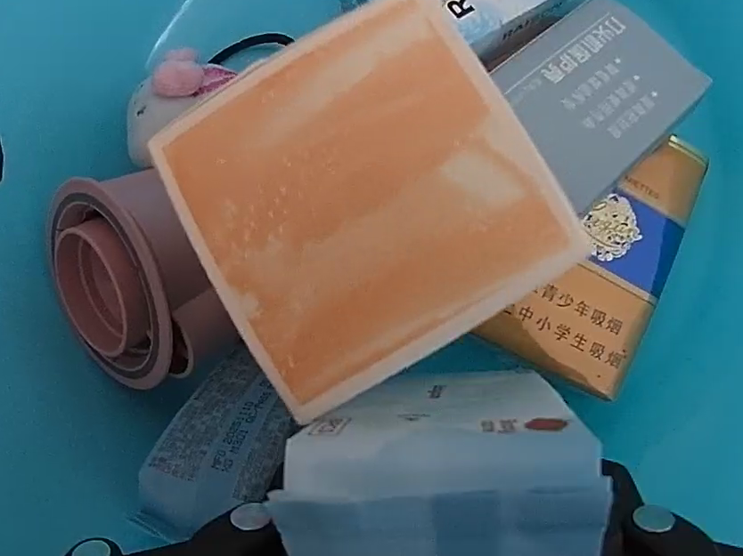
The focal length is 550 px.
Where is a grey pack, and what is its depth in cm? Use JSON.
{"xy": [601, 85], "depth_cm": 14.2}
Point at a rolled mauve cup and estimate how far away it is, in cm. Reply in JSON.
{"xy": [119, 281], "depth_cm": 11.0}
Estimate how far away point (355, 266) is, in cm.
7.5
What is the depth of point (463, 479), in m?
0.065
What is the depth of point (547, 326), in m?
0.153
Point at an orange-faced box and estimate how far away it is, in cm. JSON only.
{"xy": [352, 202], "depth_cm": 7.5}
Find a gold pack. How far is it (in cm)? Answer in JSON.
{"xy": [608, 291], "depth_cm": 15.5}
